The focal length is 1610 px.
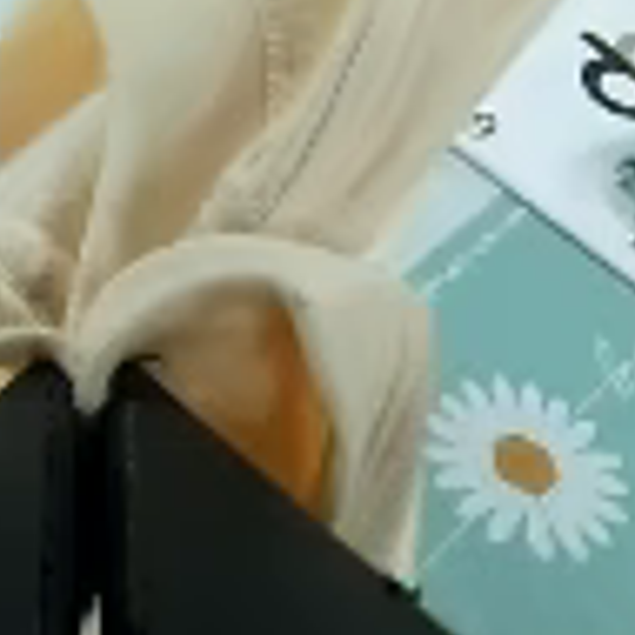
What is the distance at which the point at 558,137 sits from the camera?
3.751ft

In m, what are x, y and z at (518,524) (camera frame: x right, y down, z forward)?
(0.109, 0.113, 0.922)

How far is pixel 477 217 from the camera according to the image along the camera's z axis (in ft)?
3.505

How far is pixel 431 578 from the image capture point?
882mm

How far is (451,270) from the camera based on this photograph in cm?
103.0

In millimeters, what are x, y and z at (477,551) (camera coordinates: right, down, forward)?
(85, 126, 901)

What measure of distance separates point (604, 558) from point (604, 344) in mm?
157

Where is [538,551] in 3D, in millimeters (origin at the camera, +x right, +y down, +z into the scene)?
(118, 127, 914)

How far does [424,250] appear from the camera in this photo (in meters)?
1.034

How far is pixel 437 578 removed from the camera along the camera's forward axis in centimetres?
88.3

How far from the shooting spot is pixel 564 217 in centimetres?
109.3

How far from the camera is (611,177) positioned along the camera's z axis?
3.717 ft

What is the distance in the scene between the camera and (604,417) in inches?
38.99
